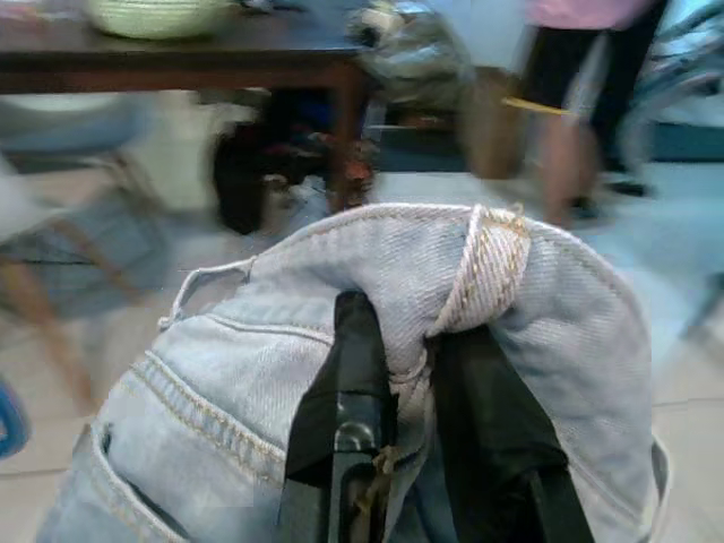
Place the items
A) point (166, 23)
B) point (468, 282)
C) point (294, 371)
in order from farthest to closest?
point (166, 23) > point (294, 371) > point (468, 282)

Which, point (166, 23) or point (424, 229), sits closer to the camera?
point (424, 229)

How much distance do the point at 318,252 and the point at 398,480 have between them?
0.182 feet

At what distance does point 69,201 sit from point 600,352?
40.41 inches

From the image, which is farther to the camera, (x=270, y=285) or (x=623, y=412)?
(x=270, y=285)

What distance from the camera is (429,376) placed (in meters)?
0.09

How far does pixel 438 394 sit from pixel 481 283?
21mm

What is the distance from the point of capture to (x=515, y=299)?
8.3cm

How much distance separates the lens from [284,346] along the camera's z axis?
0.12m

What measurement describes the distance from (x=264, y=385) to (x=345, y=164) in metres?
0.94

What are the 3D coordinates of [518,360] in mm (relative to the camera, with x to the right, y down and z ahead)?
(31, 18, 92)

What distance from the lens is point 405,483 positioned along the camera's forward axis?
3.50 inches

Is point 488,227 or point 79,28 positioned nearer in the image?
point 488,227

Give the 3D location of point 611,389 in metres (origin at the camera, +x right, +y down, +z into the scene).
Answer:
(0.052, 0.025, 0.096)

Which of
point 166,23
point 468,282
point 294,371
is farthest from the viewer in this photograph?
point 166,23

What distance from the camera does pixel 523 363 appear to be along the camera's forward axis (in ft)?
0.30

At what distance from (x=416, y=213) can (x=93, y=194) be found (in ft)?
3.34

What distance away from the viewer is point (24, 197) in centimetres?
82.3

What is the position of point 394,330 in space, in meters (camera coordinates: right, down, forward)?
(0.006, 0.011, 0.082)

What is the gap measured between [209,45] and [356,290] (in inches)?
36.34

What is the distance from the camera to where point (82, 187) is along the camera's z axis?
930 mm

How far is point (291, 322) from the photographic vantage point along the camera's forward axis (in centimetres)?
12.3

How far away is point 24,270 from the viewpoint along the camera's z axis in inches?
35.18
